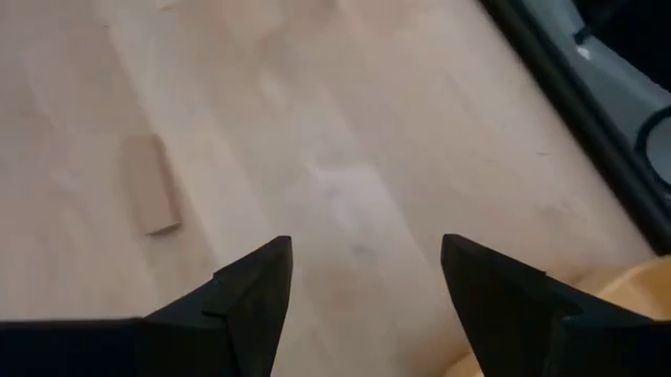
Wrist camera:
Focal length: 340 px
Along the viewing direction, how far away is the tan block at [150, 183]?
A: 0.13 metres B: 0.26 metres
Answer: B
distance camera pixel [330, 22]
A: 0.51 metres B: 0.29 metres
Answer: B
How far is pixel [252, 337] from where the picture was taken?
A: 0.07 metres B: 0.01 metres C: 0.02 metres D: 0.04 metres
Answer: A
